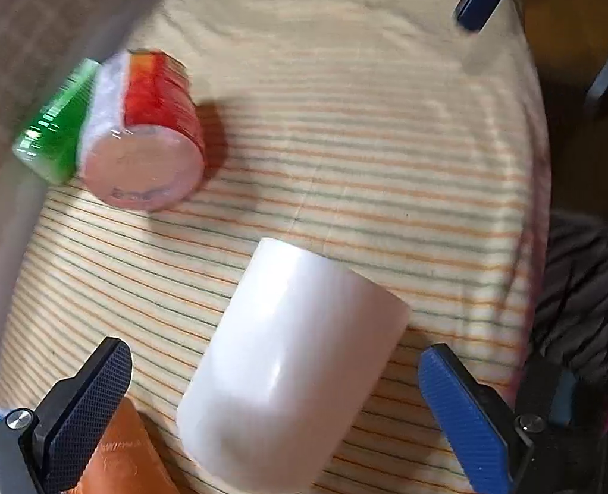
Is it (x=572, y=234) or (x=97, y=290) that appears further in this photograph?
(x=572, y=234)

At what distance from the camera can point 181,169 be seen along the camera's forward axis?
21.9 centimetres

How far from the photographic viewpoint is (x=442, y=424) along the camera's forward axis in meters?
0.092

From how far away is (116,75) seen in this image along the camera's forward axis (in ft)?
0.678

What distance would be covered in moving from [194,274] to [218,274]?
0.059ft

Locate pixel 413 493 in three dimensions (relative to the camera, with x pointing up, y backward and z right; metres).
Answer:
(-0.122, -0.147, 0.057)

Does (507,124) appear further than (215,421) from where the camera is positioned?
Yes

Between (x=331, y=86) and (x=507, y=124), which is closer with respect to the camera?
(x=507, y=124)

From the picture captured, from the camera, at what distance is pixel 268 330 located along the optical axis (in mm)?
124

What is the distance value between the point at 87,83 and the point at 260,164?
7.47 inches

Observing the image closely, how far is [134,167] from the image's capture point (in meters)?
0.203

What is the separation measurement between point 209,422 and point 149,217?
0.176 m

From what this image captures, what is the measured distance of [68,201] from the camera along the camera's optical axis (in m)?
0.290

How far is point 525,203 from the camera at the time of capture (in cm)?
18.0

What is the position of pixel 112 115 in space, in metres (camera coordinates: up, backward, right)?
(0.078, -0.183, -0.111)

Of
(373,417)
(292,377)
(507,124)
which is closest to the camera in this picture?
(292,377)

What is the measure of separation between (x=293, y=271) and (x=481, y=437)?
0.267ft

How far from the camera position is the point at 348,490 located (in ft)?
0.511

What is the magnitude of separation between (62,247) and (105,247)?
60 millimetres

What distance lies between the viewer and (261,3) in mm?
299

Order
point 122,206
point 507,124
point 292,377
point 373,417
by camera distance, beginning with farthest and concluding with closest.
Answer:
point 122,206 > point 507,124 > point 373,417 > point 292,377

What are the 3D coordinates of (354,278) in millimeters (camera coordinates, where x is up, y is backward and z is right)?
(-11, -123, 17)

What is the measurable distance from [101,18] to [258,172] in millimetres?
331
